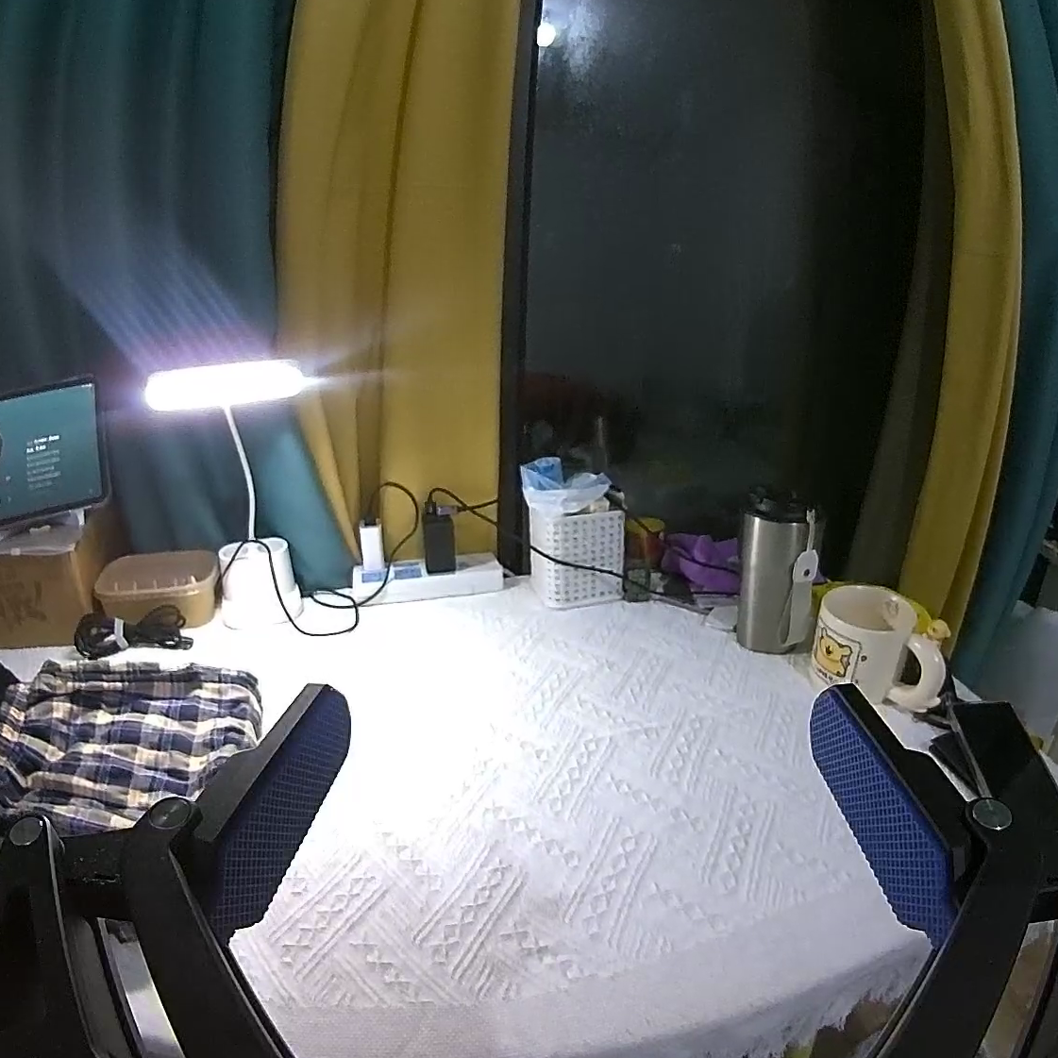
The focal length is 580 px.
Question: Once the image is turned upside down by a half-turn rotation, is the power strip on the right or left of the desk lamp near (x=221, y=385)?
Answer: left

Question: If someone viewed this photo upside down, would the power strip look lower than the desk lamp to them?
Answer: no

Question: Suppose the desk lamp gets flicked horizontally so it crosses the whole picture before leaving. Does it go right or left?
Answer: right

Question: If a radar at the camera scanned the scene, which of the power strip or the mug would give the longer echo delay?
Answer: the power strip

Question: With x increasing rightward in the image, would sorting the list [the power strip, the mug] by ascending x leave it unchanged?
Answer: yes

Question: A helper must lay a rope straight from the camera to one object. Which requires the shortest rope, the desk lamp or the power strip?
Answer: the desk lamp

